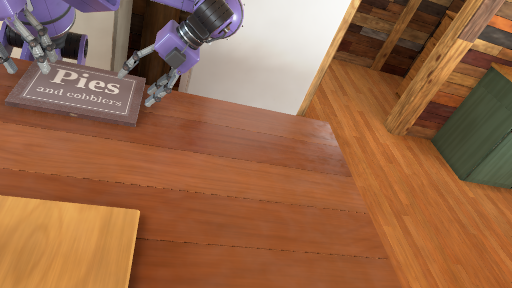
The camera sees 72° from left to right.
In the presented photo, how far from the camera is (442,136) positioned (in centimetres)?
324.7

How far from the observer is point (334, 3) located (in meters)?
1.580

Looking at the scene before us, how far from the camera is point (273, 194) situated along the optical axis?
0.789 m

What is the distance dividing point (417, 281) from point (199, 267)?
1.802 m

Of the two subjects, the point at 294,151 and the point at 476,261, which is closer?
the point at 294,151

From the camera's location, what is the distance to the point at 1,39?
48.84 inches

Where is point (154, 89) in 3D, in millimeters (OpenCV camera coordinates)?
(-254, -136, 882)

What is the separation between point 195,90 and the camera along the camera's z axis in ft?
5.871

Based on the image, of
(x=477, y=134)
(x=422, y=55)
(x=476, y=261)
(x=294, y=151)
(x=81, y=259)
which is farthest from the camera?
(x=422, y=55)

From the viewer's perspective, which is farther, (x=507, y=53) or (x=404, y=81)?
(x=404, y=81)

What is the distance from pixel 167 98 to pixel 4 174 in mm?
418

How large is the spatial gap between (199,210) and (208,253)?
0.095 m

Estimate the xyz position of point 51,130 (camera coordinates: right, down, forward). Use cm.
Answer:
(-41.9, -2.8, 72.3)

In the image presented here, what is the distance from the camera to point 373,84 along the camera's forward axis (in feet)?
13.135

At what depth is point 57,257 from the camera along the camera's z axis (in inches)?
20.25

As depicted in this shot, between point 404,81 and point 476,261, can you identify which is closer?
point 476,261

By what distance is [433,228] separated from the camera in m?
2.387

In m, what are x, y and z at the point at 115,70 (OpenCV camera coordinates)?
(-0.782, -0.409, 1.963)

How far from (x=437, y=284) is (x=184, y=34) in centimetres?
201.8

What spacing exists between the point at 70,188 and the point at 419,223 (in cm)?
230.6

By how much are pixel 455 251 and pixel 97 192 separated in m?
2.353

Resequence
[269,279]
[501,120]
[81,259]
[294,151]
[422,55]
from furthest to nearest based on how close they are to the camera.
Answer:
[422,55] → [501,120] → [294,151] → [269,279] → [81,259]

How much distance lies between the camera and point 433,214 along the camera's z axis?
2.506 m
